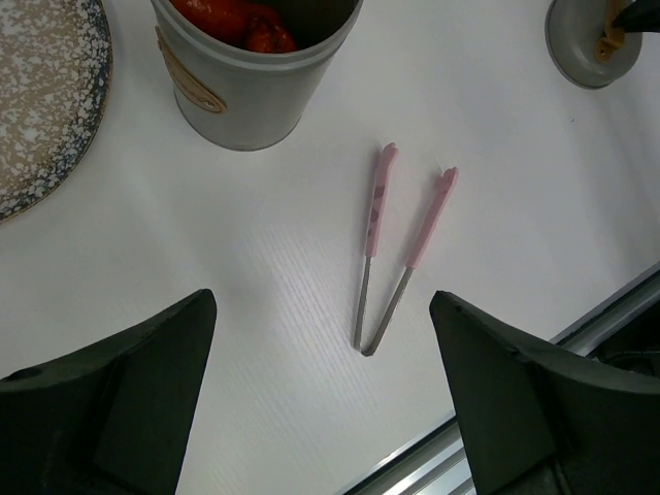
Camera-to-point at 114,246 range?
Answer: From the viewpoint of this photo, the point at 114,246 is 297mm away.
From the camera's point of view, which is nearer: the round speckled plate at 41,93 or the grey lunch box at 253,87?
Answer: Of the round speckled plate at 41,93 and the grey lunch box at 253,87, the shallower in depth is the grey lunch box.
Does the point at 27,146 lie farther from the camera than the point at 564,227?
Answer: Nope.
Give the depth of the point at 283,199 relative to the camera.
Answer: From the lens, the point at 283,199 is about 332mm away.
